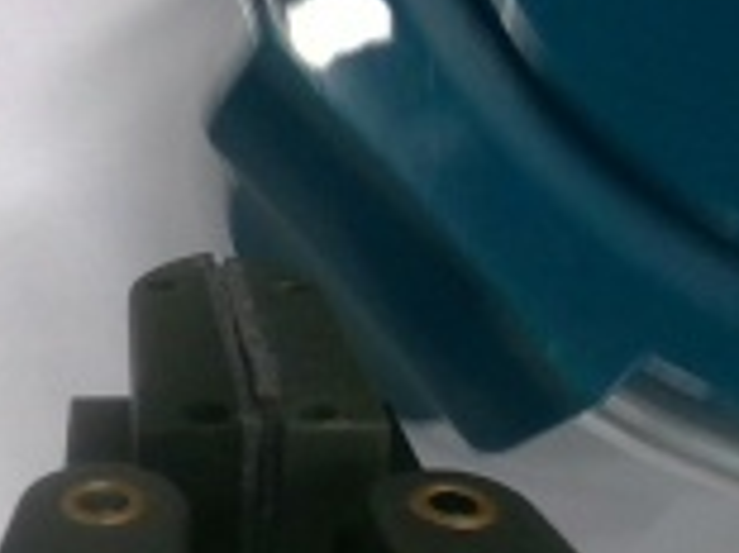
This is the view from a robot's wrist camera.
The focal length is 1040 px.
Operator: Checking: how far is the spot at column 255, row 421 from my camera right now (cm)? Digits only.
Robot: 8.4
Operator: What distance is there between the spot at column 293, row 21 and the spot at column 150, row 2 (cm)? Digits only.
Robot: 8.6
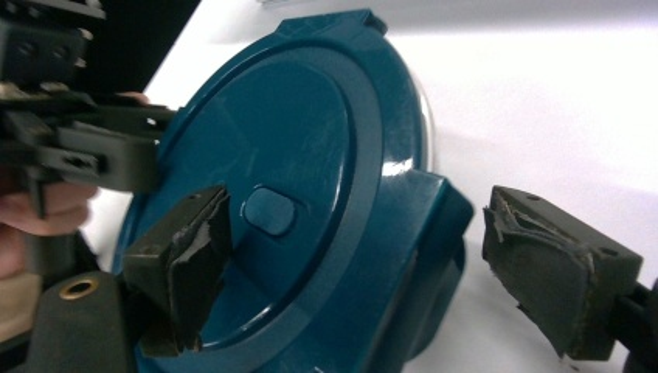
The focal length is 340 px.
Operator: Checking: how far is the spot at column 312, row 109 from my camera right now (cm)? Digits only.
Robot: 10.7
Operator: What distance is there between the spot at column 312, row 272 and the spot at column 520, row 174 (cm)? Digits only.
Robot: 9.1
